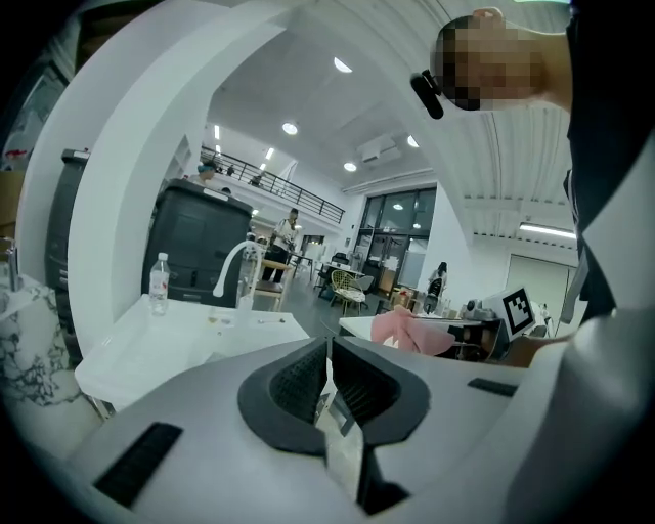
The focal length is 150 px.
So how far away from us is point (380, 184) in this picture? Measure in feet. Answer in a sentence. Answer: Along the camera's viewing axis, point (380, 184) is 19.7 feet out.
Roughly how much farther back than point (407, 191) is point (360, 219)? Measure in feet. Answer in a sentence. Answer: The front-to-back separation from point (407, 191) back to point (360, 219) is 5.3 feet.
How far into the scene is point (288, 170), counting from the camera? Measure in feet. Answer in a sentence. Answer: In camera coordinates, point (288, 170) has a depth of 19.3 feet.
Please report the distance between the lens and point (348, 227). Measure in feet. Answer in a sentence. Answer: From where the picture was taken, point (348, 227) is about 24.6 feet away.
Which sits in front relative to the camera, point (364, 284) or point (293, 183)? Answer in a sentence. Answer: Between point (364, 284) and point (293, 183), the one more in the foreground is point (364, 284).
